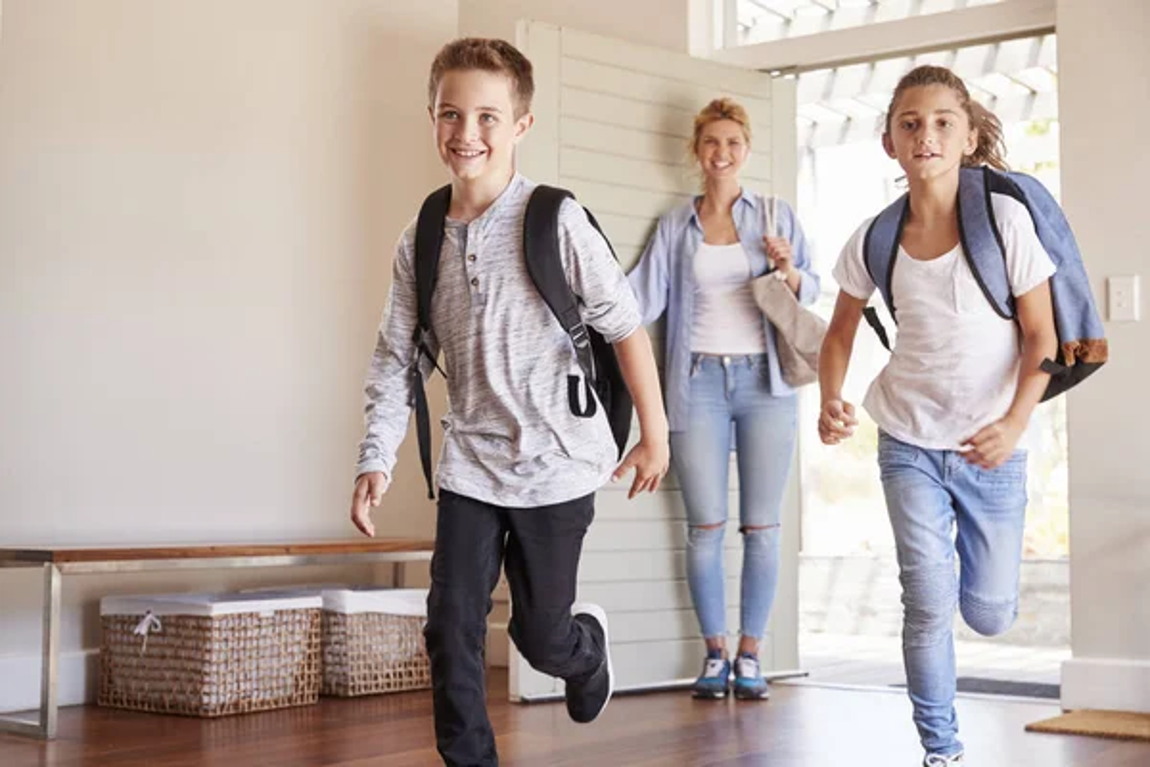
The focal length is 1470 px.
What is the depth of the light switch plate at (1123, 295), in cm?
383.4
